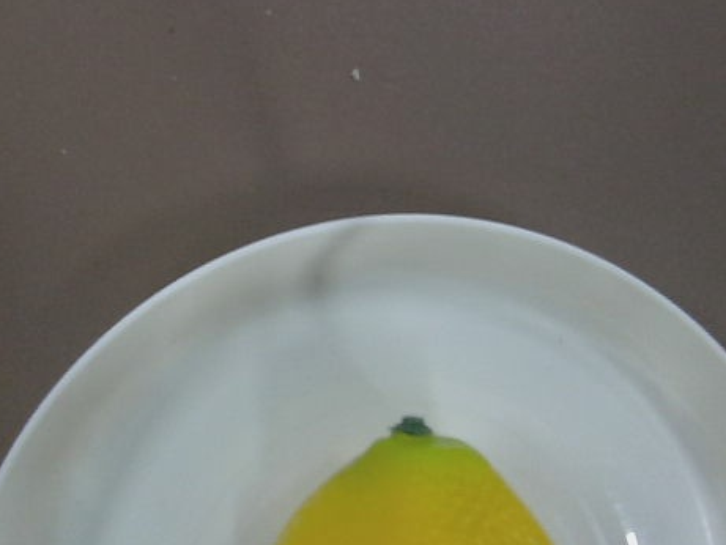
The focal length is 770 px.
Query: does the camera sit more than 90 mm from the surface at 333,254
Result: Yes
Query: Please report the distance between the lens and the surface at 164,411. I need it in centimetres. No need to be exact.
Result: It's roughly 17 cm from the lens.
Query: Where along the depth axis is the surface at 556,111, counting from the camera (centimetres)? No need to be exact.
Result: Roughly 19 cm from the viewpoint.
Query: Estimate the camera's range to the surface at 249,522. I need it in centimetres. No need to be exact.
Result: That's 18 cm.
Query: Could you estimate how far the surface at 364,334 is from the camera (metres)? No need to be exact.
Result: Roughly 0.18 m.
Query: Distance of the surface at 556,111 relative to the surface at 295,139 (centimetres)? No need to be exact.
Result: Roughly 6 cm in a straight line.
